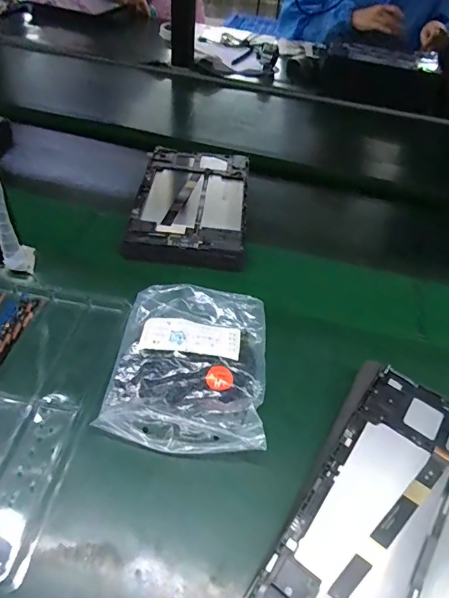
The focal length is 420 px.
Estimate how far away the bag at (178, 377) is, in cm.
40.7
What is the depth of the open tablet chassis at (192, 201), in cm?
59.4
